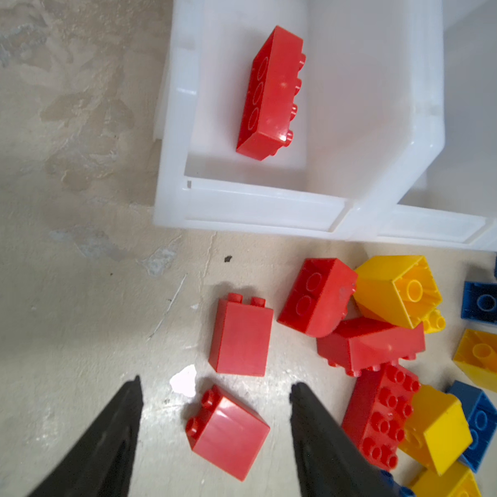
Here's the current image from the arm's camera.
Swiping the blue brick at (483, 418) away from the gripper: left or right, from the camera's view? right
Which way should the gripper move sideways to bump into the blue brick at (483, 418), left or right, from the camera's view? right
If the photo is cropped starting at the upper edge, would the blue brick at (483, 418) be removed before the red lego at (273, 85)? no
